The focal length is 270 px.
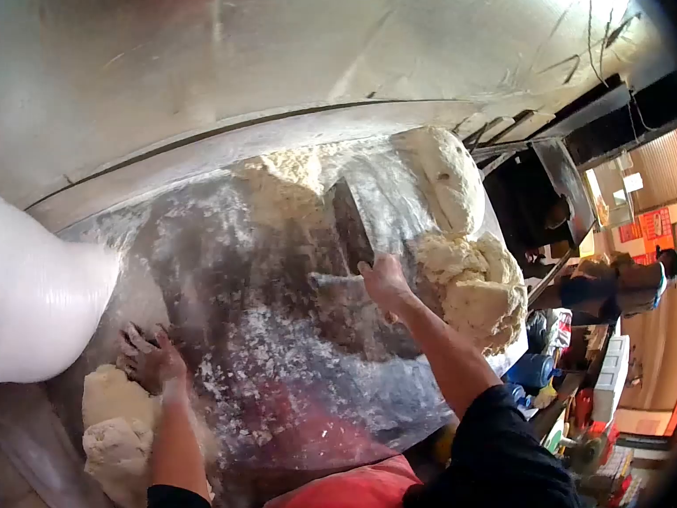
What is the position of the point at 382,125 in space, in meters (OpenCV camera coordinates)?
(0.116, -0.315, 0.611)

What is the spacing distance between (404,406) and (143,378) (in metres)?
0.572

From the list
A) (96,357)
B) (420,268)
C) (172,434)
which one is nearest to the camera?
(172,434)

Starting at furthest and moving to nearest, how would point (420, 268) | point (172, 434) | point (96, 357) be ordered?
point (420, 268) → point (96, 357) → point (172, 434)

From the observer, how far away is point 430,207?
26.78 inches

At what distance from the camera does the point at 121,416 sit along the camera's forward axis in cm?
26.8

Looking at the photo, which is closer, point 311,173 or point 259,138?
point 259,138

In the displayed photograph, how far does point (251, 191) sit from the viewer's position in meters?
0.538

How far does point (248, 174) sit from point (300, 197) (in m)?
0.125

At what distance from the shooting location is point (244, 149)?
46.7 centimetres

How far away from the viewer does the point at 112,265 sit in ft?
1.289

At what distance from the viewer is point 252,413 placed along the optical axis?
462mm

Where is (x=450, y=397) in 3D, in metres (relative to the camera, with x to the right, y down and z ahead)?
(0.176, 0.214, 0.344)

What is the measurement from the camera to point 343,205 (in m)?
0.532

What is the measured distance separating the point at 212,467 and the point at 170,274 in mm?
436

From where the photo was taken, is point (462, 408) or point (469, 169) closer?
point (462, 408)

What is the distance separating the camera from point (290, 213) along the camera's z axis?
0.549 metres

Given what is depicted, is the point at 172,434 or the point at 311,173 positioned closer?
the point at 172,434

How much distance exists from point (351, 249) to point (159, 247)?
0.391 metres

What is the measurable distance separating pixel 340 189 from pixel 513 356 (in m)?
0.741

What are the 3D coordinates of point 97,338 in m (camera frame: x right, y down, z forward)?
(-0.493, 0.180, 0.372)

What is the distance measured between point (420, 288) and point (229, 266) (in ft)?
1.465

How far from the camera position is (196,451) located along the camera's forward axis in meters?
0.289
